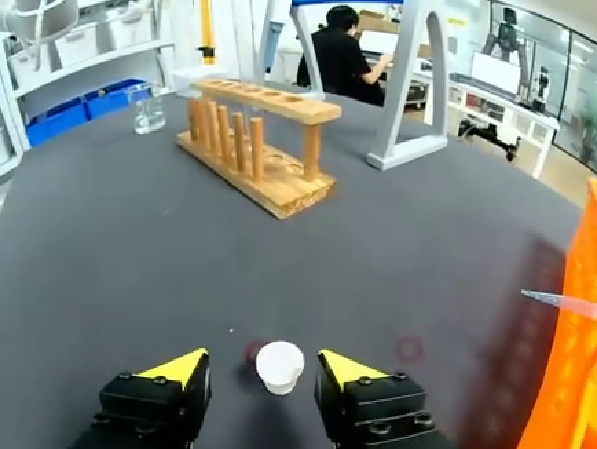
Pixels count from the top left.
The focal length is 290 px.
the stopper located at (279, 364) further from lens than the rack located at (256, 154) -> No.
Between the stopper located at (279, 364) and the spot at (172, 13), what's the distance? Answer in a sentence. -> The distance of the stopper located at (279, 364) from the spot at (172, 13) is about 90.6 inches.
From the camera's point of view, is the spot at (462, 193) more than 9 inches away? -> Yes.
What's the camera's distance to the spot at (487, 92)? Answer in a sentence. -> The camera's distance to the spot at (487, 92) comes out to 53.0 inches.
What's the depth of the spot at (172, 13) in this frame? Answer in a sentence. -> The z-distance from the camera to the spot at (172, 13) is 60.4 inches.
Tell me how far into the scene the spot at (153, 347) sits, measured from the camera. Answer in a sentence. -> The image puts the spot at (153, 347) at a depth of 5.7 inches.
